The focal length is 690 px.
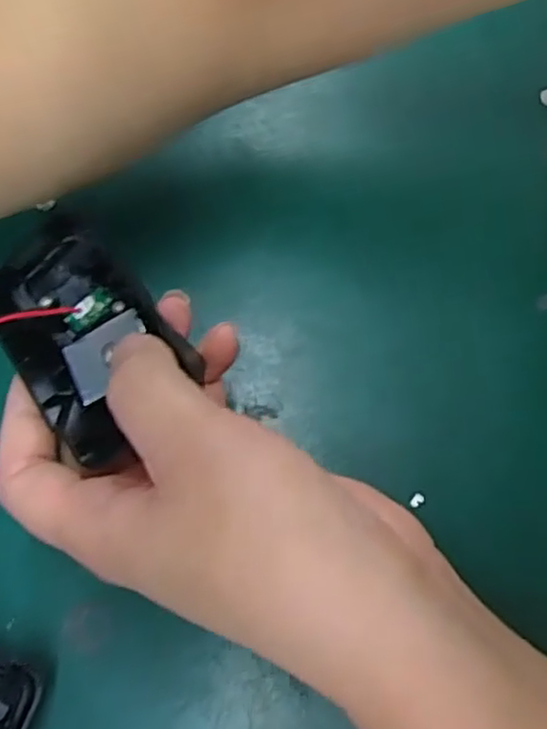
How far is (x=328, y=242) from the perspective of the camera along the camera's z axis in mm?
284

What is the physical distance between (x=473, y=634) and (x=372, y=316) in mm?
141

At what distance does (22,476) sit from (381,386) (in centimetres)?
13.2

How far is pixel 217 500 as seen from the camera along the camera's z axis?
150 mm

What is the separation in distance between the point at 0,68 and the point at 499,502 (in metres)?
0.21

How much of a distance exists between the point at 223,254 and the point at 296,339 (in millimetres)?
47

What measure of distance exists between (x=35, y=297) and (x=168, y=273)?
0.07 meters

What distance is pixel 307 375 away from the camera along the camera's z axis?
0.26 m

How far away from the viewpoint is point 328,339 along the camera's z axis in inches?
10.55

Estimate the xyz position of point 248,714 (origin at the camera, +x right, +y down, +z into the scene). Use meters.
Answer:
(-0.008, 0.110, 0.222)

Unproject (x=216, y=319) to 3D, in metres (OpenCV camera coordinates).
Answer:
(-0.022, -0.017, 0.269)

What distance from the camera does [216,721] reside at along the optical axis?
22.3 cm

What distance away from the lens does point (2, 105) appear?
0.633 feet

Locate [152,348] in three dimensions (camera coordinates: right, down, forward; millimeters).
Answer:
(-31, -4, 177)

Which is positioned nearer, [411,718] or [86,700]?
[411,718]

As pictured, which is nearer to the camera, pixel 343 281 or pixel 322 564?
pixel 322 564

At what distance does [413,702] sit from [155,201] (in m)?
0.22

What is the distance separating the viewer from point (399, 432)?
0.25 meters

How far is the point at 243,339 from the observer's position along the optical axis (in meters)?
0.27

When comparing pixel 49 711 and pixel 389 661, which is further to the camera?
pixel 49 711

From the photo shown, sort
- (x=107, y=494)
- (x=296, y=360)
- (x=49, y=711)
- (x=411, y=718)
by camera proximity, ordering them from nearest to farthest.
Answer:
(x=411, y=718)
(x=107, y=494)
(x=49, y=711)
(x=296, y=360)

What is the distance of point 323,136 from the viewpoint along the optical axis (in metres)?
0.31

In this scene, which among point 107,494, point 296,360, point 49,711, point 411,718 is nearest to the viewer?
point 411,718
